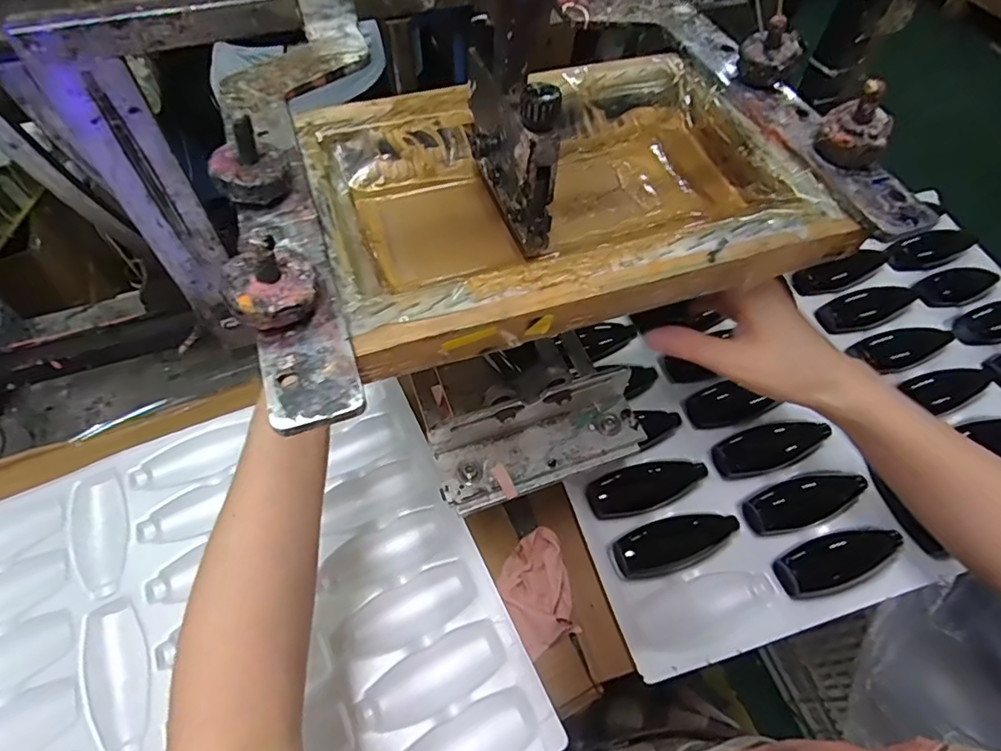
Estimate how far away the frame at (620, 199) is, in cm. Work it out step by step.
Opposite edges: (355, 358), (863, 228)
True span ~ 26.4 cm
Span in the image = sqrt((863 - 355)**2 + (358 - 228)**2) = 524 px
Focal length ~ 540 px
Depth = focal length * true span / span in the image = 540 * 26.4 / 524 = 27.2 cm
